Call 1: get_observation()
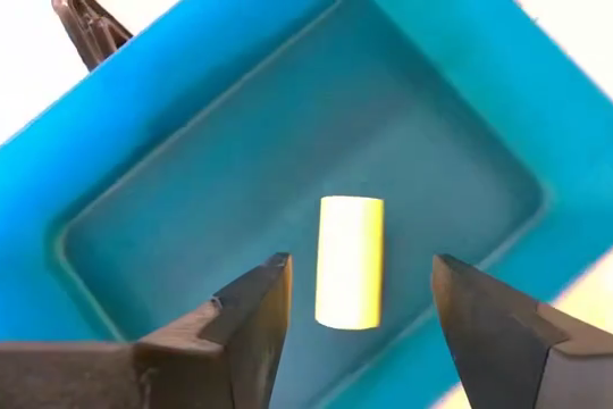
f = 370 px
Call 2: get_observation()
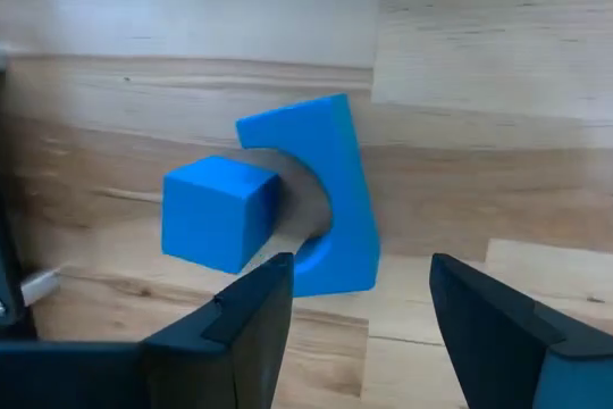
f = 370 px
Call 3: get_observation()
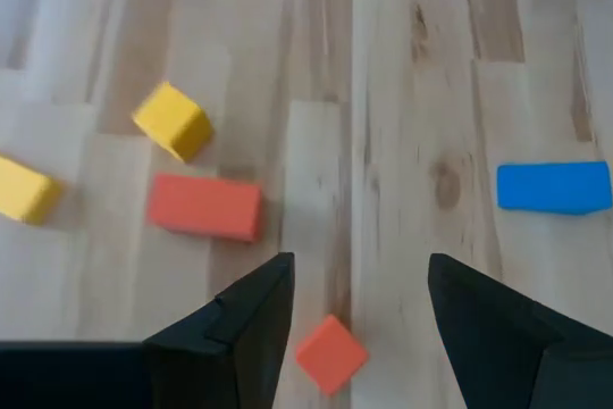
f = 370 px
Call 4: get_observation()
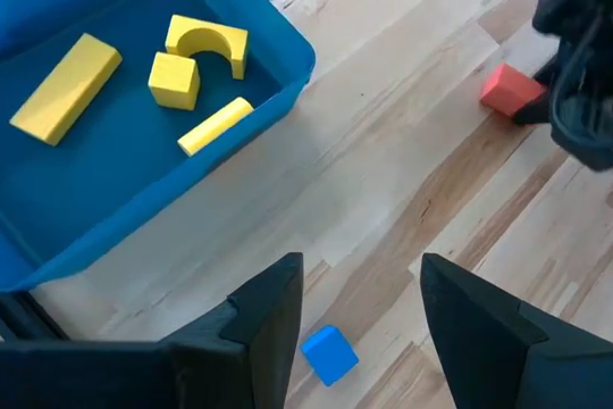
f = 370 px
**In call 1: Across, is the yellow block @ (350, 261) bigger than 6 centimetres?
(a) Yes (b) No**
(b) No

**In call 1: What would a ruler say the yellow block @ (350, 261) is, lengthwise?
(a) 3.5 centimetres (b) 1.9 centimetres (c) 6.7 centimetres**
(c) 6.7 centimetres

